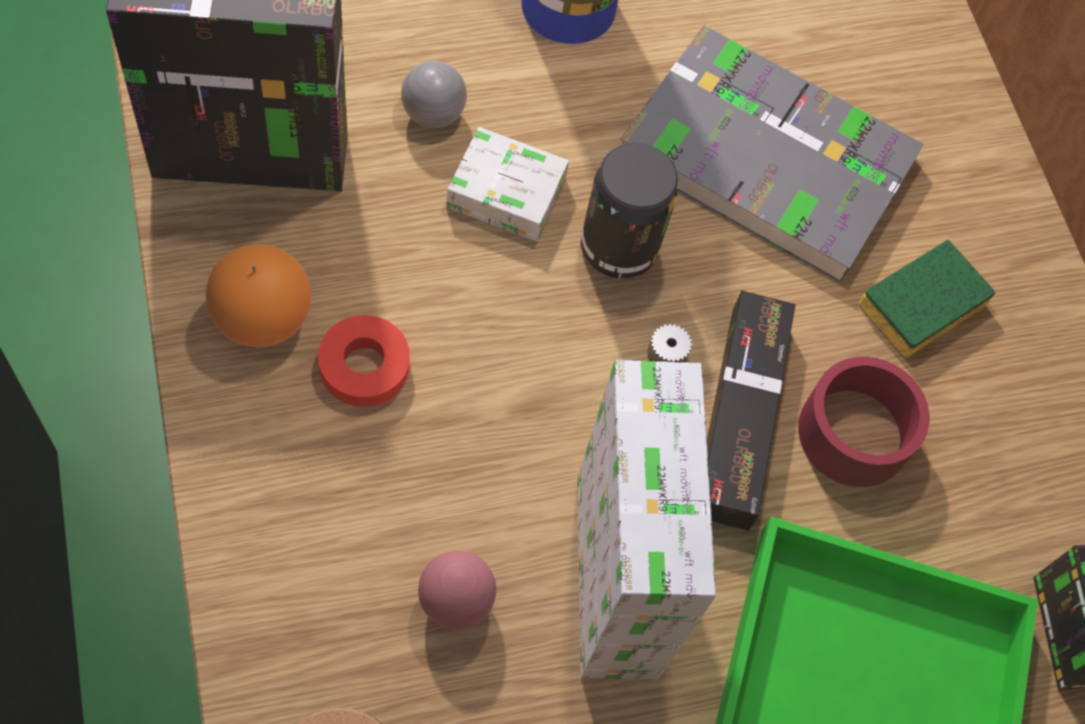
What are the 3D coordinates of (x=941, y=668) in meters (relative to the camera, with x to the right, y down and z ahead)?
(0.298, 0.229, 1.066)

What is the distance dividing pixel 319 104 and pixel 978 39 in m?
0.642

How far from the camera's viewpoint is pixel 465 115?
1.250 meters

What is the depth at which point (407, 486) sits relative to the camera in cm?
109.3

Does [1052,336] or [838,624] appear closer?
[838,624]

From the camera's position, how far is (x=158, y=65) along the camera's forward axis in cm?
105.6

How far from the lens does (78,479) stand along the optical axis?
6.666ft

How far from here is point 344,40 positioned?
1.273 metres

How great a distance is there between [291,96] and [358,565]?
359 mm

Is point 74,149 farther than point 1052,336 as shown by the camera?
Yes

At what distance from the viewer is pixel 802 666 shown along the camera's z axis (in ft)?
3.466

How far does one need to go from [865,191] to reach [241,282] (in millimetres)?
533

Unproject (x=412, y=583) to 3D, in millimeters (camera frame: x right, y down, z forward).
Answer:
(-97, 165, 1059)

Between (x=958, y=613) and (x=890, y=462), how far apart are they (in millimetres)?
126

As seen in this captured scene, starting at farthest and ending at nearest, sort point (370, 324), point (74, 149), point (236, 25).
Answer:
point (74, 149) → point (370, 324) → point (236, 25)

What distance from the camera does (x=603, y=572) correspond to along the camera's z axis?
0.940 m

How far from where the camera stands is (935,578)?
1.070 metres
